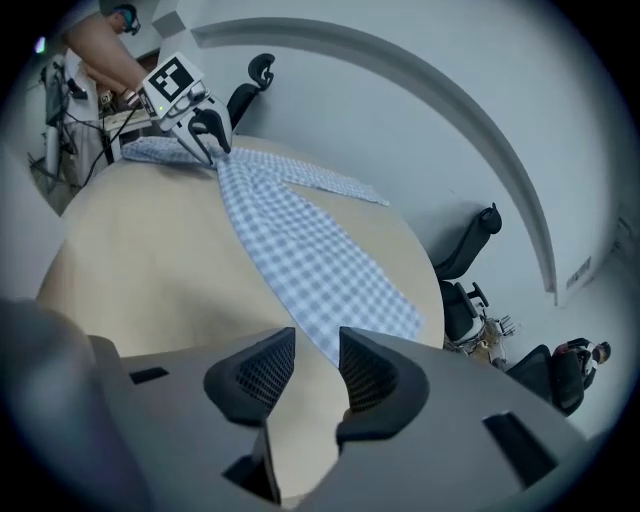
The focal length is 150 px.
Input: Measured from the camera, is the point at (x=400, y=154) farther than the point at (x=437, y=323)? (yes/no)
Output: yes
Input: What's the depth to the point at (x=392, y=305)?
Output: Its depth is about 23.2 cm.
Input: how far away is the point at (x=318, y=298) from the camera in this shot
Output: Looks like 19.3 cm.
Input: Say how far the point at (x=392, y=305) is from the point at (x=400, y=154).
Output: Somewhere around 97.6 cm.
